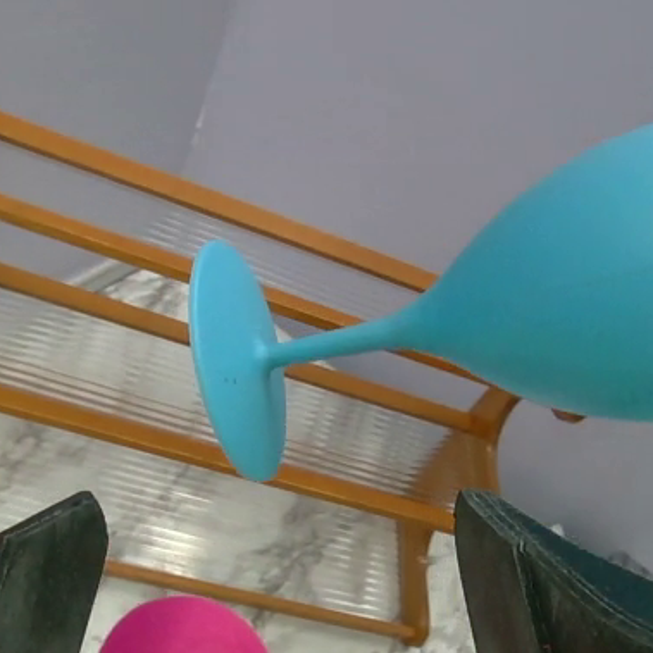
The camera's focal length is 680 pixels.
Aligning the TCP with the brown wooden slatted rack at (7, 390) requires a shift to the left.
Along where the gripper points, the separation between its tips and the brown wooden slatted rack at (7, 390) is 25.4 cm.
